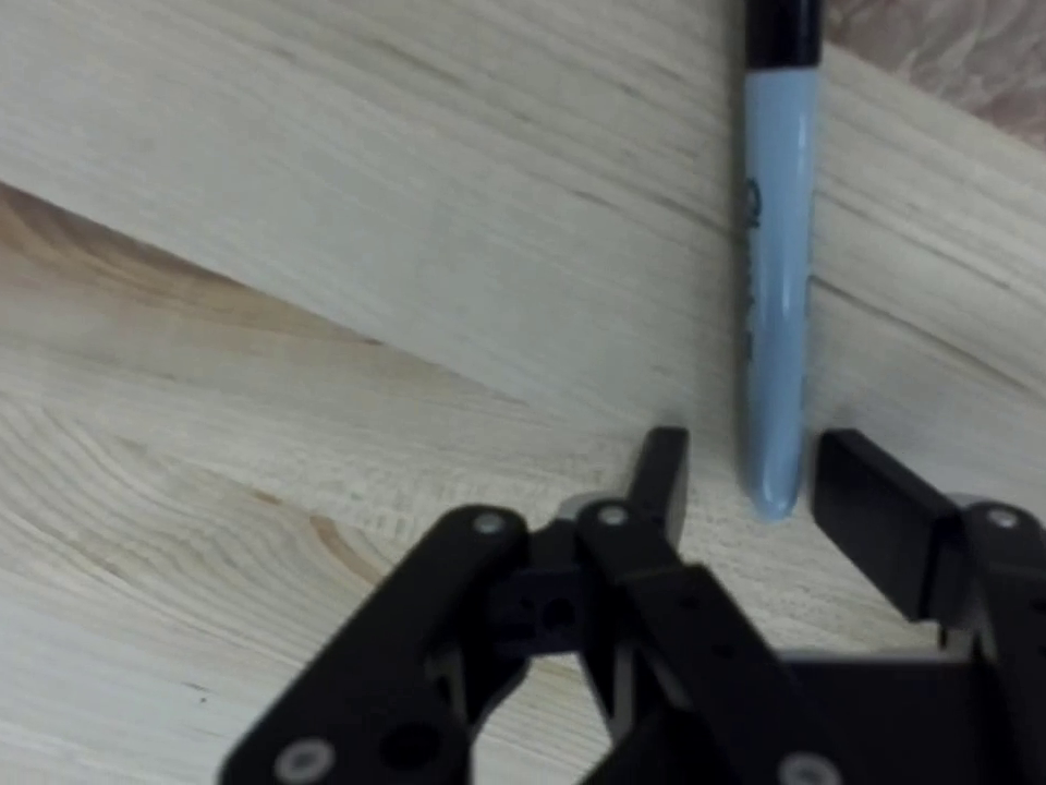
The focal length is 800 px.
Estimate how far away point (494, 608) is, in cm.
10.6
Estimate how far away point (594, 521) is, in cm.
12.1
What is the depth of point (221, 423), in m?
0.165
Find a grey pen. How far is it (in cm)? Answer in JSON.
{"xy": [778, 274], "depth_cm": 14.3}
